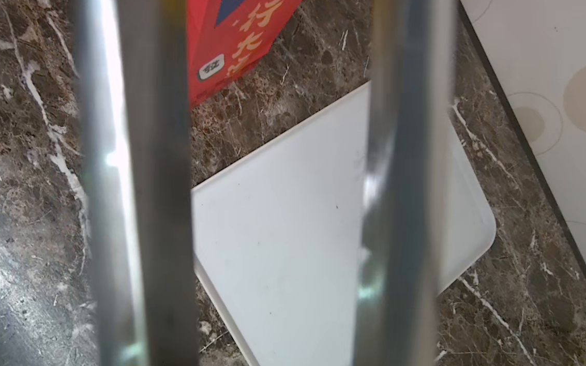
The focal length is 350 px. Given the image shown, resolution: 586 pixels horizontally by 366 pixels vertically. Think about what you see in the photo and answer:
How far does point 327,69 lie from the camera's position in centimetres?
44.1

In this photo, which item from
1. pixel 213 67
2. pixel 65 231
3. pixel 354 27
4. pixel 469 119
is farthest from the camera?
pixel 469 119

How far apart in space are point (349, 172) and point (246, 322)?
206 mm

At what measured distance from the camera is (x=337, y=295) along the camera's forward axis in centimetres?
41.7

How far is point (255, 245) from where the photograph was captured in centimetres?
38.6

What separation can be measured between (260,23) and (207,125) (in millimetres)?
138

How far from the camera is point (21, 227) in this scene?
309mm

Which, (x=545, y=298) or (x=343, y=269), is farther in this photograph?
(x=545, y=298)

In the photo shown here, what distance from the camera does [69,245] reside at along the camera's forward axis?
0.322 metres

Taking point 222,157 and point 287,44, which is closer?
point 222,157

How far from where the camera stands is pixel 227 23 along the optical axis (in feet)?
0.757

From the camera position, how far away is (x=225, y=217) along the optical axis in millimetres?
376

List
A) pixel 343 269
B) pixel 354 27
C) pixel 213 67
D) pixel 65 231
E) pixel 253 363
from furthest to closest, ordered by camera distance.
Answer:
pixel 354 27 > pixel 343 269 > pixel 253 363 > pixel 65 231 > pixel 213 67

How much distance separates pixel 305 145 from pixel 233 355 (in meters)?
0.236

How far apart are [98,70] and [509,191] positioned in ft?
1.931

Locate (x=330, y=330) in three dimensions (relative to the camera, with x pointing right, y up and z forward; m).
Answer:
(0.044, -0.165, 0.409)

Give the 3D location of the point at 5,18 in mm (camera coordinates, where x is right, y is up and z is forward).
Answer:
(-272, 145, 320)

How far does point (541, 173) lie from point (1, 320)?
2.416 feet

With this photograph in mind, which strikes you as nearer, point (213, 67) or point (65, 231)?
point (213, 67)

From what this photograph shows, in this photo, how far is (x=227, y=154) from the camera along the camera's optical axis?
386 millimetres

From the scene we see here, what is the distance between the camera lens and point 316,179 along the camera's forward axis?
1.374 ft

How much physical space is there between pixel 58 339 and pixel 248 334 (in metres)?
0.187

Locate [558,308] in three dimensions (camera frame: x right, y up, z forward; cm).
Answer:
(41.1, -18.3, 55.6)
